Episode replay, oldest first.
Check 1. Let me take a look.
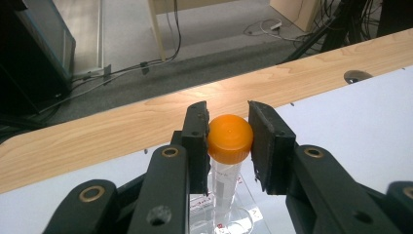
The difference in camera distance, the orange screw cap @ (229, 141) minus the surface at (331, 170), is 2.3 centimeters.
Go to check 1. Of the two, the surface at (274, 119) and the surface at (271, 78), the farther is the surface at (271, 78).
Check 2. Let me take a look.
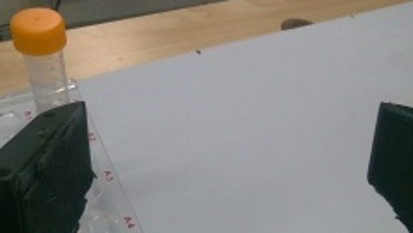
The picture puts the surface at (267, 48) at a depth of 36.5 centimeters.
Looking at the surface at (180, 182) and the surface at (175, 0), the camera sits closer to the surface at (180, 182).
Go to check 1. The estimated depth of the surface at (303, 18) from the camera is 165.5 centimeters.
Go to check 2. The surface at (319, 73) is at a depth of 34.8 centimeters.
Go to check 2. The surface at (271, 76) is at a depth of 33.6 centimeters.
